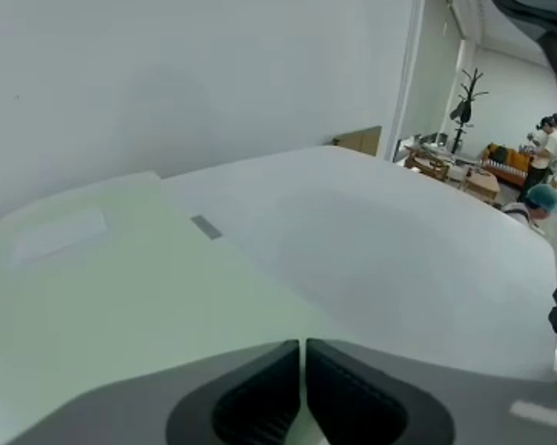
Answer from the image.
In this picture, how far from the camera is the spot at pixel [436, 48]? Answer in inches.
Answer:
The spot at pixel [436, 48] sits about 76 inches away.
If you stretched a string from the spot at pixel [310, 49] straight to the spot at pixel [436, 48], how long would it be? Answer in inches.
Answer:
About 101 inches, straight-line.
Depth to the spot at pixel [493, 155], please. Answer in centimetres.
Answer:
Estimated at 301 centimetres.
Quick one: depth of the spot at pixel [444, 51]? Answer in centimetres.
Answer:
About 219 centimetres from the camera.
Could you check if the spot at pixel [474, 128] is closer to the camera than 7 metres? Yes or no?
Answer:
Yes.
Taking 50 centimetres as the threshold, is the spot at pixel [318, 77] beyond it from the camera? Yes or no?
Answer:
Yes.
